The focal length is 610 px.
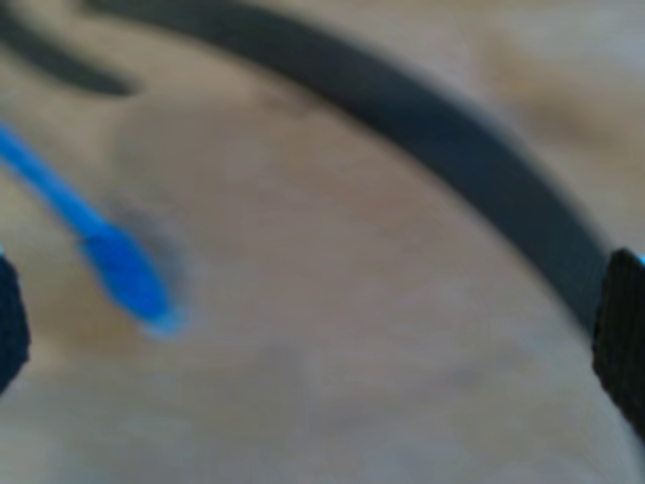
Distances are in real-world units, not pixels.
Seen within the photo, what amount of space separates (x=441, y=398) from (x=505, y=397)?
24 mm

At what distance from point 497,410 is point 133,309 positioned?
5.45 inches

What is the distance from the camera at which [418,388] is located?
229mm

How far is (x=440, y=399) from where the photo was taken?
23.0 cm

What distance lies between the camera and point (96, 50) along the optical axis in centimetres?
19.5

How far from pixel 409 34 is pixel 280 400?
5.35 inches

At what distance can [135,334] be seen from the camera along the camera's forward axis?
8.57 inches

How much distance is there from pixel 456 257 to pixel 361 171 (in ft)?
0.151

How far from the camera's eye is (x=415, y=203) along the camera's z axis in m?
0.213

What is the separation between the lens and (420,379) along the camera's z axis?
0.228 meters

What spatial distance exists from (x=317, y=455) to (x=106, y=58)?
15.8 centimetres

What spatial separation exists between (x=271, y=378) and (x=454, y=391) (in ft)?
0.223

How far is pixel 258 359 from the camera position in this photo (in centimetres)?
22.3

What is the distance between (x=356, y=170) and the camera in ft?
0.685

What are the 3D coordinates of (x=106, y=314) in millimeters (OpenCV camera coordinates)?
(-78, 26, 215)

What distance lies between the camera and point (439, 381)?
0.229 metres

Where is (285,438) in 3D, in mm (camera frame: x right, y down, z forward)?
(-16, 74, 230)

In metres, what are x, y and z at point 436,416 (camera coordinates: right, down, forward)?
(0.040, 0.066, 0.232)
